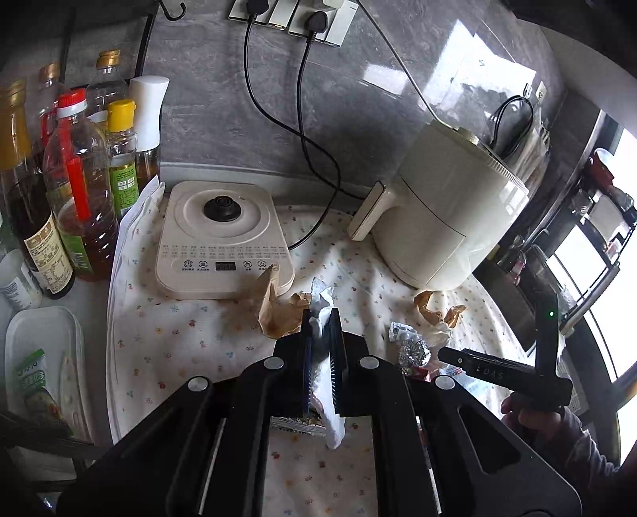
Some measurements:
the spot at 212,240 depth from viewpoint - 29.6 centimeters
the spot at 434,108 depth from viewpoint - 41.3 centimeters
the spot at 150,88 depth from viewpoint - 19.2 centimeters
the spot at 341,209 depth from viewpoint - 49.0 centimeters
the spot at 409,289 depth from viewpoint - 40.1 centimeters
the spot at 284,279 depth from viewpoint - 29.0 centimeters
